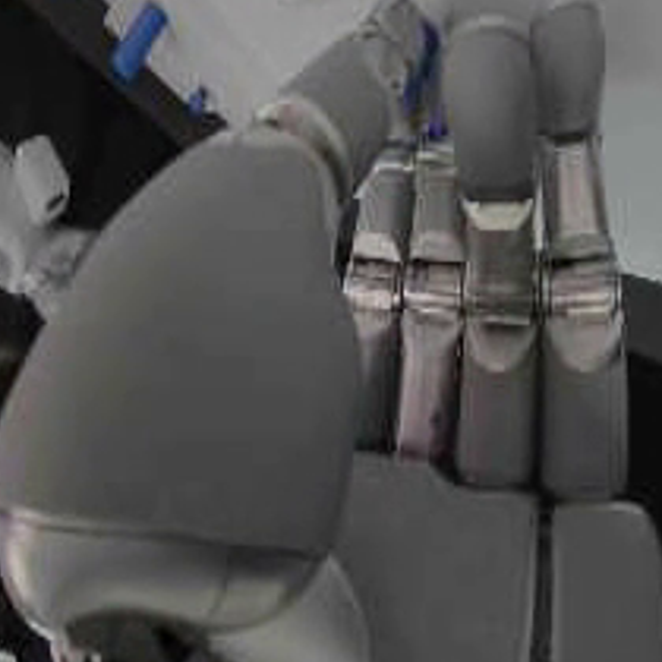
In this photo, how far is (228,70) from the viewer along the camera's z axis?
23.2cm

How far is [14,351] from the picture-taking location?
36.90 inches

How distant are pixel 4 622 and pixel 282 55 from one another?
173.3cm

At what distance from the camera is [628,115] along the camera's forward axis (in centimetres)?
10.7

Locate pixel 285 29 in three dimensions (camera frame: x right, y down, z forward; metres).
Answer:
(-0.020, -0.104, 0.166)

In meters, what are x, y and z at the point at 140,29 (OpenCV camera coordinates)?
(-0.098, -0.119, 0.181)

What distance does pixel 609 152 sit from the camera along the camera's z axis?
0.126m

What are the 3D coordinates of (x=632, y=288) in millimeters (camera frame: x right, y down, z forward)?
(175, -11, 218)

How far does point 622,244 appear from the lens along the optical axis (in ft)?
0.561

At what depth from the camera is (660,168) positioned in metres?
0.117

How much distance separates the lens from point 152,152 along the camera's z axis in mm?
963

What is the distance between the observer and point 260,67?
0.210 metres

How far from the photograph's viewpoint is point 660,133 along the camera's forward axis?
0.104 m
